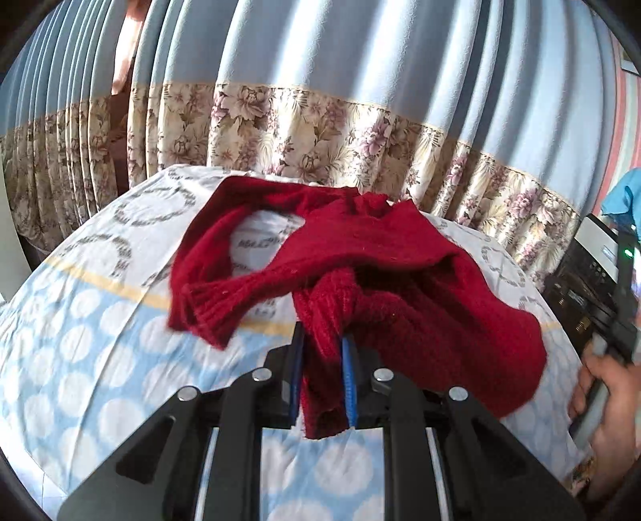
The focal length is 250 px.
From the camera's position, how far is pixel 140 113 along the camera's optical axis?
566 mm

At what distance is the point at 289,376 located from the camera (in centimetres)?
7.8

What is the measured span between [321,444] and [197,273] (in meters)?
0.208

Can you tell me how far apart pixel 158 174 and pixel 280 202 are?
0.369m

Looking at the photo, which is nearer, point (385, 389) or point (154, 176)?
point (385, 389)

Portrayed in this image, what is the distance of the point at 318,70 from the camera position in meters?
0.535

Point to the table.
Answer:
(80, 361)

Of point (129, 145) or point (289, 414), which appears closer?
point (289, 414)

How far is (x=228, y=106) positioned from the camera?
2.010ft

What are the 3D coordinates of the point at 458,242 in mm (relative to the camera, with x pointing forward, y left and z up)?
(539, -337, 53)

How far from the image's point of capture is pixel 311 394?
0.102 m

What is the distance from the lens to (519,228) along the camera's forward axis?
642 millimetres

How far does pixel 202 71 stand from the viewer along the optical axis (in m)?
0.541

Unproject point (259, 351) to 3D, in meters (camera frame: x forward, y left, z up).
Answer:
(0.216, 0.058, -0.083)

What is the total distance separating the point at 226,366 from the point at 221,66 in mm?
802

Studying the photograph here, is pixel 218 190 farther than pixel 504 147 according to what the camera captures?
No

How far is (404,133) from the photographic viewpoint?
2.375 ft

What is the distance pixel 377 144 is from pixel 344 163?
127 mm
